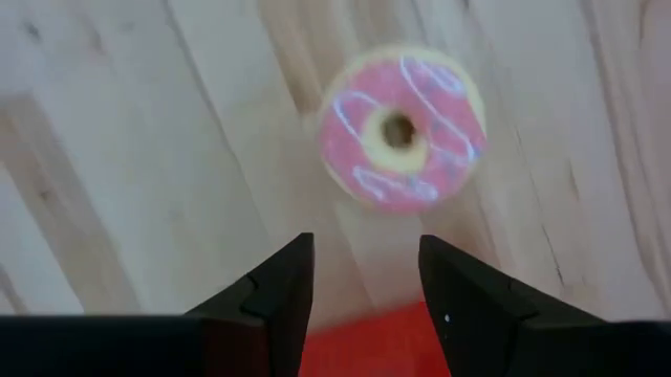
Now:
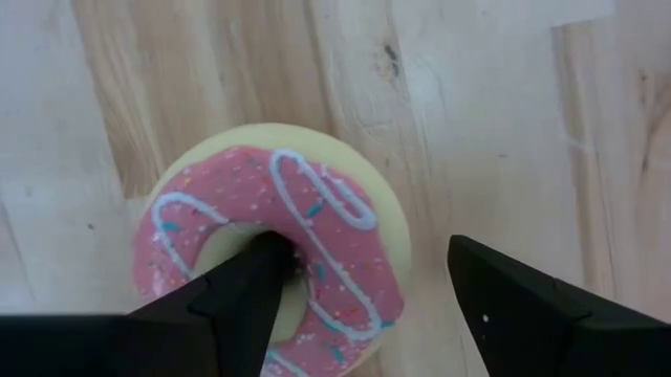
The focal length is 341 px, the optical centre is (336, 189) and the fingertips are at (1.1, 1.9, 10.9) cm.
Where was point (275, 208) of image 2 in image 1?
[405, 92]
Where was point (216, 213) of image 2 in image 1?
[372, 99]
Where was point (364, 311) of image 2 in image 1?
[464, 144]
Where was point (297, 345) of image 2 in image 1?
[427, 172]
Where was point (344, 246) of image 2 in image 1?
[448, 105]
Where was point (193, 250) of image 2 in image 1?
[361, 124]
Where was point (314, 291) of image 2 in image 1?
[433, 137]
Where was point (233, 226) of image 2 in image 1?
[381, 107]
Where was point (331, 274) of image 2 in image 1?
[441, 126]
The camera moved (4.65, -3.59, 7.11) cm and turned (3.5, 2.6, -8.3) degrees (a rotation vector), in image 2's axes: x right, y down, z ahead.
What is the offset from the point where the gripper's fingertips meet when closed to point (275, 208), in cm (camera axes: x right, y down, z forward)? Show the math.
In image 1: (405, 92)
Lens distortion: small
Without the rotation = (405, 92) rotated by (-3.5, -2.6, 8.3) degrees = (400, 124)
Shift in x = 400 - 275 = 125 px
Pixels from centre = 400 - 336 = 64 px
Depth = (focal length * move right - pixels from centre * move ahead) / shift = (341 * 4.65 - 64 * 7.11) / 125 = (1585.65 - 455.04) / 125 = 1130.61 / 125 = 9.0 cm
Right of the camera = (x - centre x) * depth / focal length = (275 - 336) * 9.0 / 341 = -1.6 cm
Down from the camera = (y - centre y) * depth / focal length = (208 - 189) * 9.0 / 341 = 0.5 cm
From the fingertips = (right, down, depth) - fingertips = (-1.6, 0.5, 9.0) - (1.1, 1.9, 10.9) = (-2.7, -1.4, -1.9) cm
Between the fingers? no
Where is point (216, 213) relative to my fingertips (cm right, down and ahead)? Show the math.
In image 1: (372, 99)
Lens distortion: small
Without the rotation = (372, 99) rotated by (-3.5, -2.6, 8.3) degrees = (367, 126)
Shift in x = 367 - 216 = 151 px
Pixels from centre = 367 - 336 = 31 px
Depth = (focal length * move right - pixels from centre * move ahead) / shift = (341 * 4.65 - 31 * 7.11) / 151 = (1585.65 - 220.41) / 151 = 1365.24 / 151 = 9.0 cm
Right of the camera = (x - centre x) * depth / focal length = (216 - 336) * 9.0 / 341 = -3.2 cm
Down from the camera = (y - centre y) * depth / focal length = (213 - 189) * 9.0 / 341 = 0.6 cm
From the fingertips = (right, down, depth) - fingertips = (-3.2, 0.6, 9.0) - (1.1, 1.9, 10.9) = (-4.3, -1.3, -1.9) cm
Between the fingers? maybe
